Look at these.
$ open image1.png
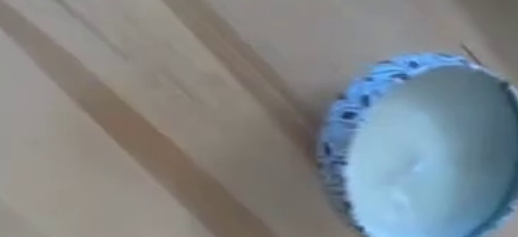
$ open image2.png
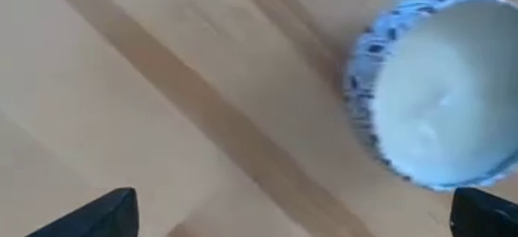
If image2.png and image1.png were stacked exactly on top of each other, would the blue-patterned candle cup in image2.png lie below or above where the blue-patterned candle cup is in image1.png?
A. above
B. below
A
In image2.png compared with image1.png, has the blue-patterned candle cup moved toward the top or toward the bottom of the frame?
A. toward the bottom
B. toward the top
B
